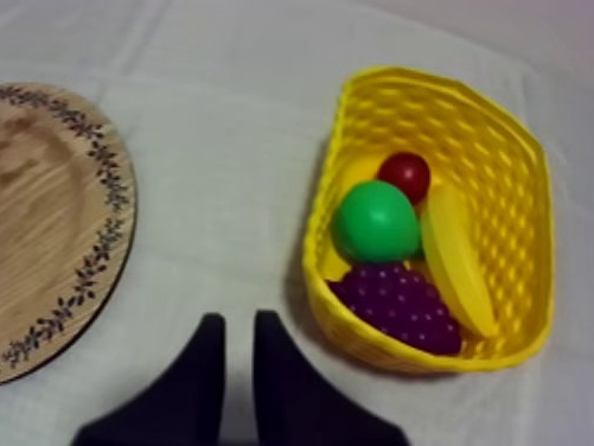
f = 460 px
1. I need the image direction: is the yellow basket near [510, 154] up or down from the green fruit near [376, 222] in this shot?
up
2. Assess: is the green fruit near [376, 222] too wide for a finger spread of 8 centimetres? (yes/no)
no
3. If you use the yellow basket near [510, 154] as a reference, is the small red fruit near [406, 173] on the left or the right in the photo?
left
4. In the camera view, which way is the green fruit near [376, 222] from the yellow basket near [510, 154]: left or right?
left
